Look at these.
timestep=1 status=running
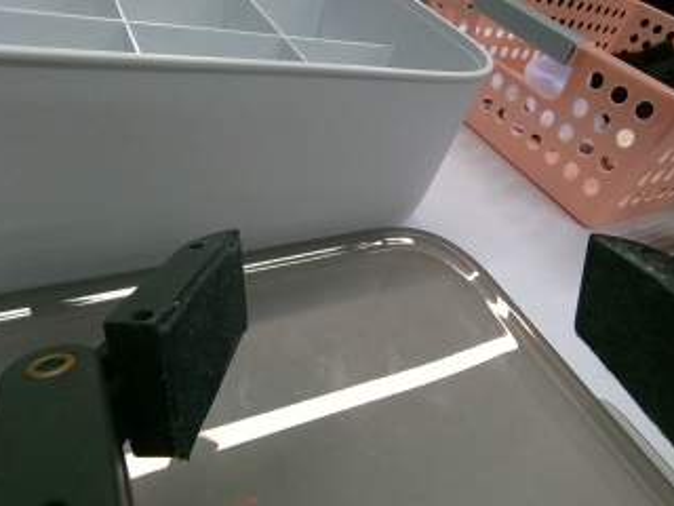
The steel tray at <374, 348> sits 15.9cm from the camera.
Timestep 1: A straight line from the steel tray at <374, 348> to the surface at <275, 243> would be 5.4cm long.
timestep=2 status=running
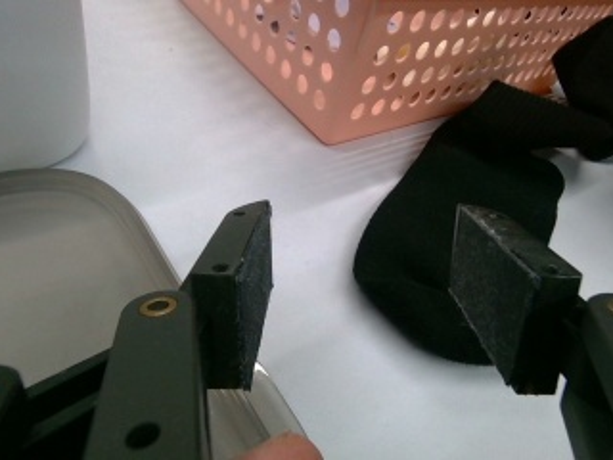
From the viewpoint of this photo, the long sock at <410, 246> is 17.9cm away.
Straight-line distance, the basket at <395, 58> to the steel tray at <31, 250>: 17.0cm.
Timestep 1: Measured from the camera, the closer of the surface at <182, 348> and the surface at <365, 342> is the surface at <182, 348>.
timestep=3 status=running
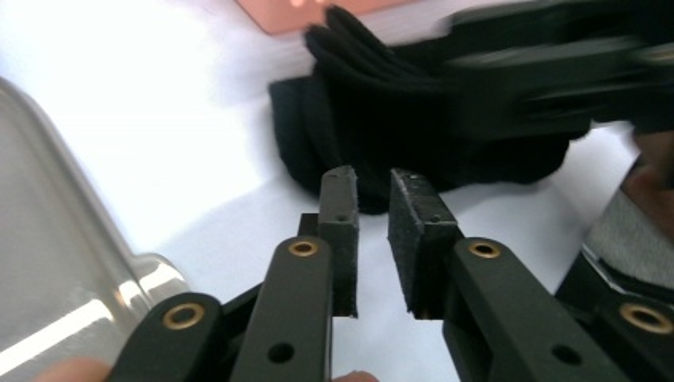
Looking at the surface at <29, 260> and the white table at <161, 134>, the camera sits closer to the surface at <29, 260>.
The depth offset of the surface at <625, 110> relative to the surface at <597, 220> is -9.8cm.
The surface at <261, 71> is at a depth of 16.6cm.
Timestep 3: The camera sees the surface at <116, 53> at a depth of 14.4cm.
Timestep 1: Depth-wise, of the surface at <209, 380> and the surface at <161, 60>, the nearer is the surface at <209, 380>.
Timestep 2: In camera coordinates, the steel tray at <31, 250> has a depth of 14.2cm.
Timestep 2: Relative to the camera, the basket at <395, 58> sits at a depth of 19.6cm.
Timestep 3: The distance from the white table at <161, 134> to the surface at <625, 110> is 15.1cm.
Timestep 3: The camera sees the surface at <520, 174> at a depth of 17.3cm.
